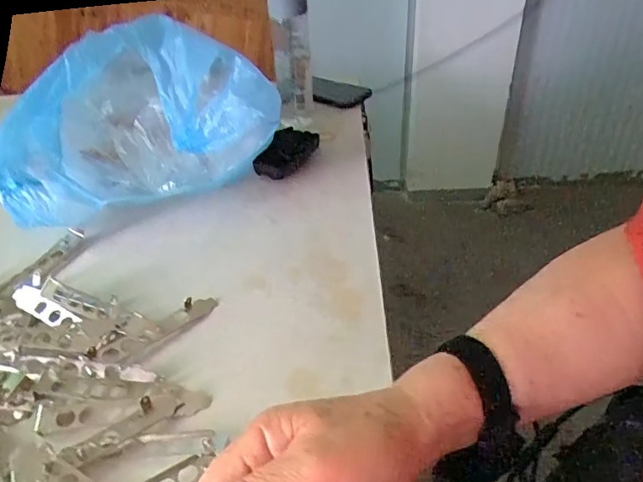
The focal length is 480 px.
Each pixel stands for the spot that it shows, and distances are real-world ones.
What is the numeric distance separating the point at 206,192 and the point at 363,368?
29.3cm

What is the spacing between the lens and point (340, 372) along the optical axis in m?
0.383

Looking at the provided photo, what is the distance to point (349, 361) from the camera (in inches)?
15.35

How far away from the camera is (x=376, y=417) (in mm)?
265

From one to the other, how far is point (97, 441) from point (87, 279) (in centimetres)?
19.6

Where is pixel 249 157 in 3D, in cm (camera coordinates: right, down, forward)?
(-8.4, -9.7, 56.2)

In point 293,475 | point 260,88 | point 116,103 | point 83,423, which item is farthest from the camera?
point 116,103

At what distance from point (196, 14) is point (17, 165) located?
117.5 centimetres

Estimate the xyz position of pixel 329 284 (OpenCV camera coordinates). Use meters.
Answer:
(0.008, 0.042, 0.470)

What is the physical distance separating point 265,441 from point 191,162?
39.3cm

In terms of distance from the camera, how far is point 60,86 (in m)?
0.589

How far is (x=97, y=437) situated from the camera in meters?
0.339

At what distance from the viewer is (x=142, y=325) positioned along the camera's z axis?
0.420m

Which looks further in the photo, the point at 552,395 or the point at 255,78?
the point at 255,78

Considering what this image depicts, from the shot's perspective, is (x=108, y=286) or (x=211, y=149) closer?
(x=108, y=286)

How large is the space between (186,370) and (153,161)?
11.99 inches

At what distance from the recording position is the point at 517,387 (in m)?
0.304

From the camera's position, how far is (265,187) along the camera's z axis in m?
0.584

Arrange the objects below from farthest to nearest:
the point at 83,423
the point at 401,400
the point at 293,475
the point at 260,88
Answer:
the point at 260,88, the point at 83,423, the point at 401,400, the point at 293,475

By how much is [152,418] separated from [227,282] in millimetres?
151

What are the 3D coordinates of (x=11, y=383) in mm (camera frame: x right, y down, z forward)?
(-238, 109, 368)

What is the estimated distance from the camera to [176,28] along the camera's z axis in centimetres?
58.0

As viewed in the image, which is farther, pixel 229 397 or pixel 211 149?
pixel 211 149
